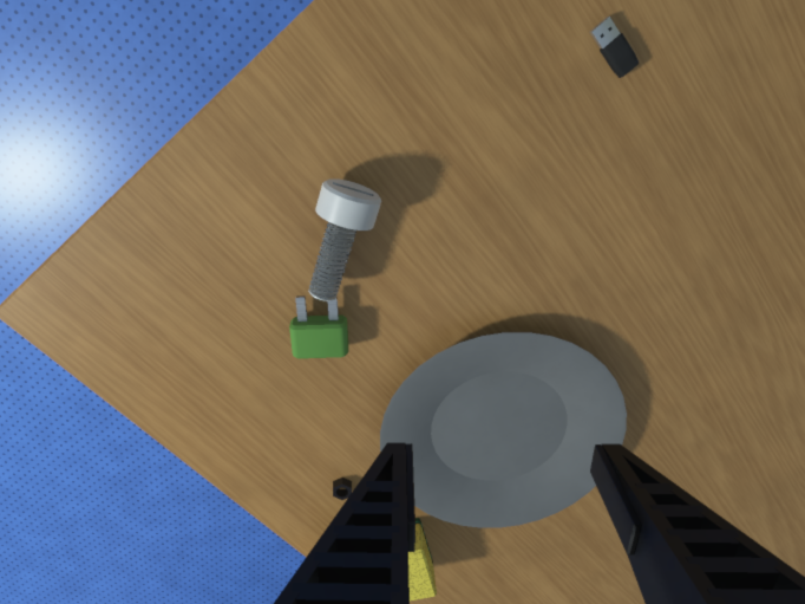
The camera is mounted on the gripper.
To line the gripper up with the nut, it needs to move 7.1 cm to the left.
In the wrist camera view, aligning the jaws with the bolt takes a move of 6.0 cm to the left and 0.5 cm up.
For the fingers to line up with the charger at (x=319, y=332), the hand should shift 8.1 cm to the left.
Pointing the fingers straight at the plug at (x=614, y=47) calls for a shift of 9.6 cm to the right and 9.6 cm up.
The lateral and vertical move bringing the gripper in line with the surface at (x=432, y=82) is 0.8 cm to the left and 7.7 cm up.
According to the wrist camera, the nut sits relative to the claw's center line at 23.5 cm down.
